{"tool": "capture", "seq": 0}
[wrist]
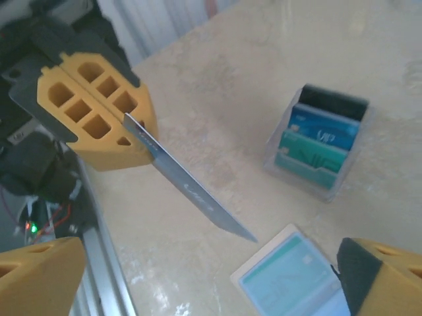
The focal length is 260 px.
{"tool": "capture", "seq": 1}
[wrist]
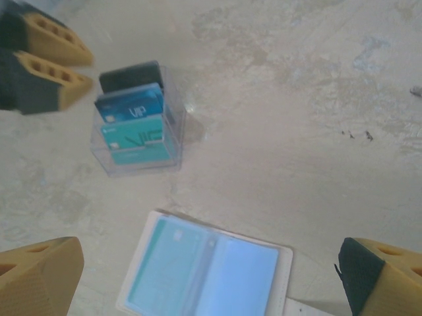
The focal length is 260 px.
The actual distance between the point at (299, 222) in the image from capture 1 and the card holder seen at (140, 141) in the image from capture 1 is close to 21 cm.
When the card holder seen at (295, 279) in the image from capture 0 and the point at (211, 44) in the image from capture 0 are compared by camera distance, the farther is the point at (211, 44) in the image from capture 0.
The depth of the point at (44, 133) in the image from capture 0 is 40 cm.
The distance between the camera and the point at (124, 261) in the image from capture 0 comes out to 38 cm.
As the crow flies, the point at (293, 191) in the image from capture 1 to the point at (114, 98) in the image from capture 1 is 24 cm.
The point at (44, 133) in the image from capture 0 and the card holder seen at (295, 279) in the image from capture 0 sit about 41 cm from each other.
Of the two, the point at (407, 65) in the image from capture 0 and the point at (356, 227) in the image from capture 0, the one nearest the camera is the point at (356, 227) in the image from capture 0.
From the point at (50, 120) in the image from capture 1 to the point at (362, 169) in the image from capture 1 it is 48 cm.
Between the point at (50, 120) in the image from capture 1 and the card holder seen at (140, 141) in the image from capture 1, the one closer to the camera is the card holder seen at (140, 141) in the image from capture 1.
